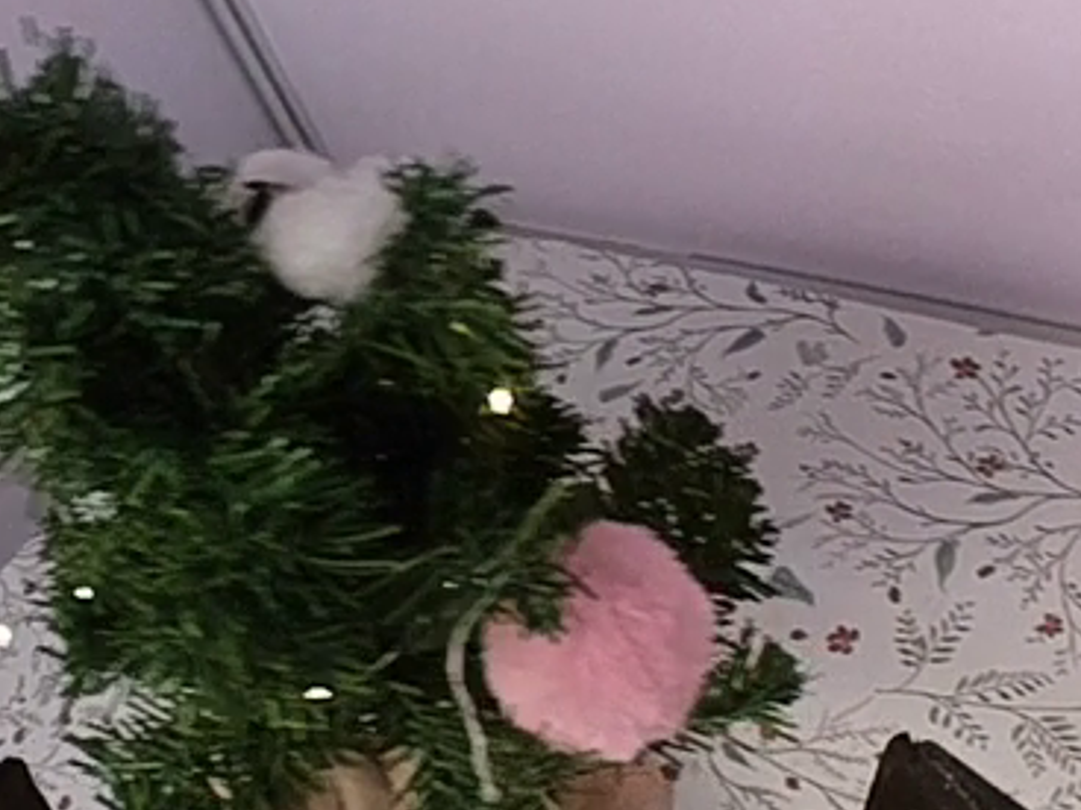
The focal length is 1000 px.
Prompt: Is the white pom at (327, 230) narrow enough to fit between the fingers when they open to 20 millimetres?
A. No B. Yes
Response: A

Prompt: Taking the pink fluffy ball as the fixed target, in which direction, right or left, must the white pom travel within the frame?
A. right B. left
Response: A

Prompt: With the pink fluffy ball as reference, pick right or left: where is the tree in the image?
A. right B. left
Response: B

Prompt: Image question: is the tree up or down from the pink fluffy ball?
A. down B. up
Response: B

